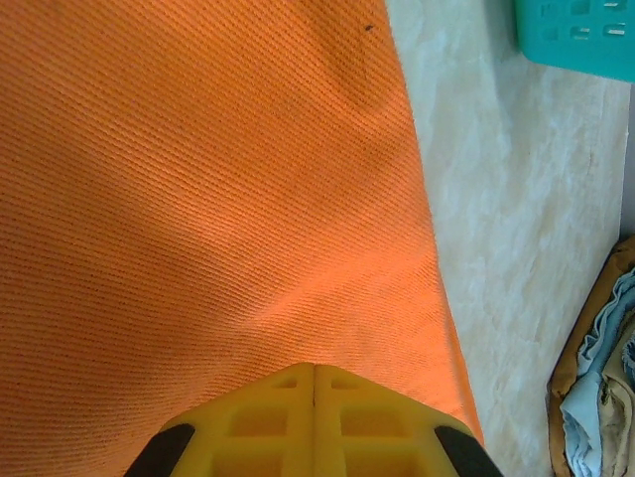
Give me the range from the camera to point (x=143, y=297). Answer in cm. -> approximately 8.3 cm
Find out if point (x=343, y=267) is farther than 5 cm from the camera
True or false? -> true
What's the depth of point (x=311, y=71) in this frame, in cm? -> approximately 8.7 cm
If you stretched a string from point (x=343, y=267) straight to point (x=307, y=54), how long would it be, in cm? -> approximately 5.4 cm
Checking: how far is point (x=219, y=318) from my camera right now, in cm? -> approximately 9.5 cm
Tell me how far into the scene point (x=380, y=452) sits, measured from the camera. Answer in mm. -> approximately 59 mm
